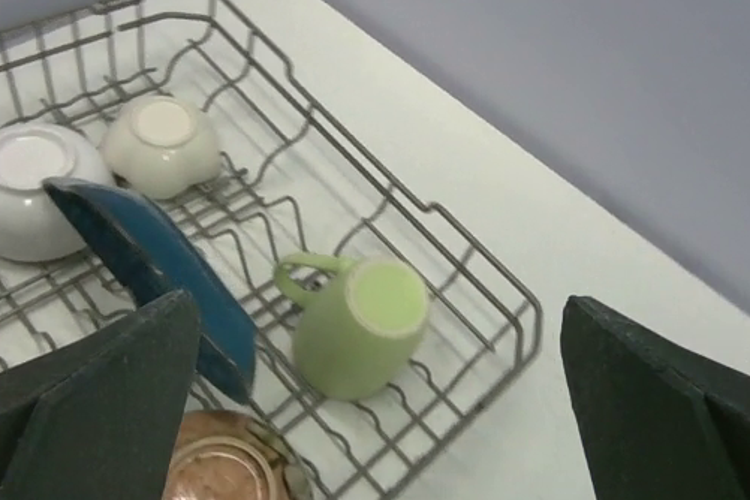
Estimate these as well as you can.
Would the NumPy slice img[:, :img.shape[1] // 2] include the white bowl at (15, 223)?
yes

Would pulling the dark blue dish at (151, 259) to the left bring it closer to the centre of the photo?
no

